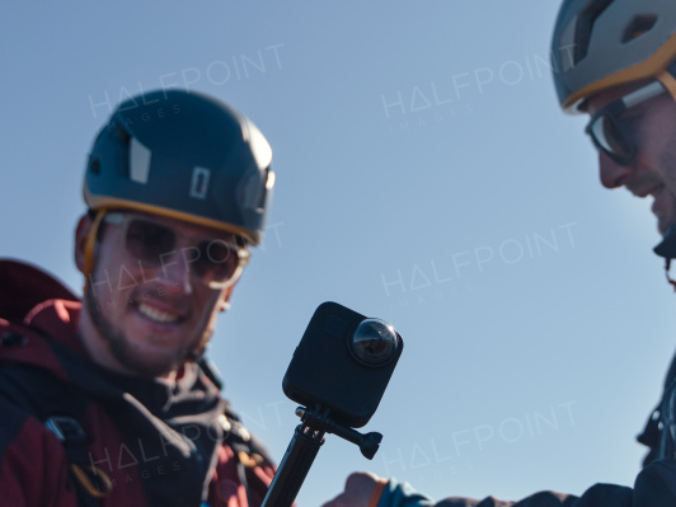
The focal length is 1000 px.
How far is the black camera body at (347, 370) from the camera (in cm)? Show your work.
Opposite edges: (379, 319), (334, 419)
Real size: about 20.3 cm
Size in pixels = sqrt((379 - 334)^2 + (419 - 319)^2) = 110 px
Distance = focal length * real size / size in pixels = 1000 * 20.3 / 110 = 184.5 cm
